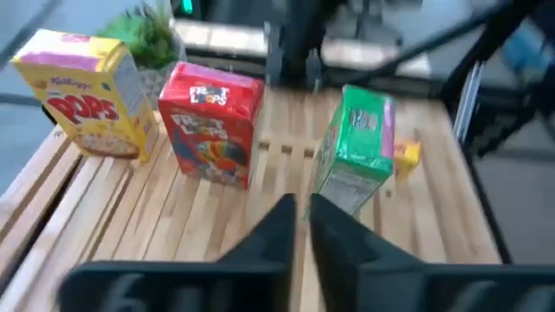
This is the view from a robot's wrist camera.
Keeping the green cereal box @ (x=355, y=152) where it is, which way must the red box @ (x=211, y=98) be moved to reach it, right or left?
right
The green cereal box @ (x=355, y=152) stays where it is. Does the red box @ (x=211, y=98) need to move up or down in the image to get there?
down
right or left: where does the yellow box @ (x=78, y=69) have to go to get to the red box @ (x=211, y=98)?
right
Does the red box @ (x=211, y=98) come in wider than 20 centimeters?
no
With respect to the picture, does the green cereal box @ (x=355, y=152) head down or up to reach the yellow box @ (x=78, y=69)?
up
